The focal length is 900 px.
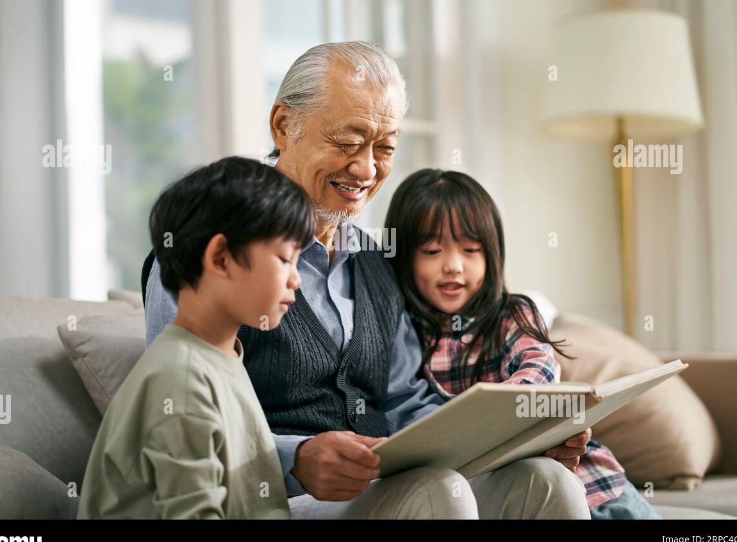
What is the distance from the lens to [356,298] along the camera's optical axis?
58.2 inches

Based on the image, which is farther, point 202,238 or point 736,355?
point 736,355

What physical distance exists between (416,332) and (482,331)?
0.13 meters

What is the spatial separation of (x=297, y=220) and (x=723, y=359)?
1.52 metres

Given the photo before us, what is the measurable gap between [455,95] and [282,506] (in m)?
2.63

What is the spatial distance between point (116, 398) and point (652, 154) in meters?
2.92

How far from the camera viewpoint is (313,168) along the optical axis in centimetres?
143

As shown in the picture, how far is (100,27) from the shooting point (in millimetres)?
3016

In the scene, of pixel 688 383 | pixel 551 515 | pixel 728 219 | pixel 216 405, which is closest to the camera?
pixel 216 405

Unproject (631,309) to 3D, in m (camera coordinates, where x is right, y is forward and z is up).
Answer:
(0.96, 3.31, -0.14)

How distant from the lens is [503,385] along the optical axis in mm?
969

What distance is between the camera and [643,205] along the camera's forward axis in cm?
358

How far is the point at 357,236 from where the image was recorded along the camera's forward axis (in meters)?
1.59

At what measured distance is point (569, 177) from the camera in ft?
12.2

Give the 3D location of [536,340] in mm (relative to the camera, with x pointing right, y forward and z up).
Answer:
(285, 1533, -118)

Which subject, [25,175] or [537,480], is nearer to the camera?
[537,480]

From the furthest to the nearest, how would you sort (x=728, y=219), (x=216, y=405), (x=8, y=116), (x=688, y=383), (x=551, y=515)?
(x=728, y=219)
(x=8, y=116)
(x=688, y=383)
(x=551, y=515)
(x=216, y=405)

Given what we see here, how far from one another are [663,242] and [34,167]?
2.32 metres

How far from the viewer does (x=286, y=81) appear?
4.82ft

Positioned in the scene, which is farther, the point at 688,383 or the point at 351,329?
the point at 688,383

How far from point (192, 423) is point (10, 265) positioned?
6.72 feet

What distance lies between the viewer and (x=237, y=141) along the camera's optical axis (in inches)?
109

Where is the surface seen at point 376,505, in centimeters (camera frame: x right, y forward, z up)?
(1, 112, -29)
